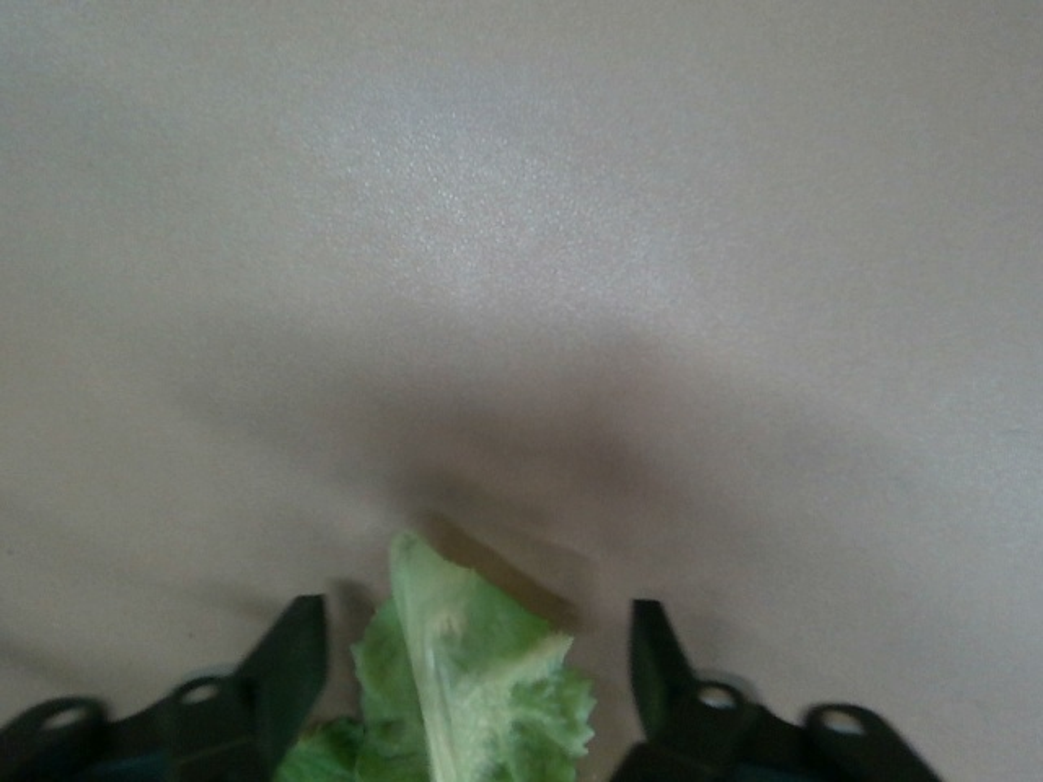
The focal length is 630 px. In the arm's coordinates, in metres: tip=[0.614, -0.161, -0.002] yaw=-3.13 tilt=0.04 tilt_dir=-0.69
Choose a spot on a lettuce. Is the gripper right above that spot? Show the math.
Lettuce: pixel (473, 699)
Spot straight below the gripper: (483, 623)
Gap right in the image ≈ 0.000 m
Gap up in the image ≈ -0.008 m
Image right, in the arm's axes = (cos(yaw), sin(yaw)) = (cos(-3.13), sin(-3.13)) = (-1.000, -0.012)
Image up, in the arm's axes = (-sin(yaw), cos(yaw)) = (0.012, -1.000)
Move = gap right · image right + gap up · image up = 0.000 · (-1.000, -0.012) + (-0.008) · (0.012, -1.000) = (0.000, 0.008) m
Target = tip + move = (0.614, -0.161) + (0.000, 0.008) = (0.614, -0.153) m
Length of the move = √(0.000² + 0.008²) = 0.008 m
Lined up (within 0.02 m)? 0.008 < 0.02, so yes
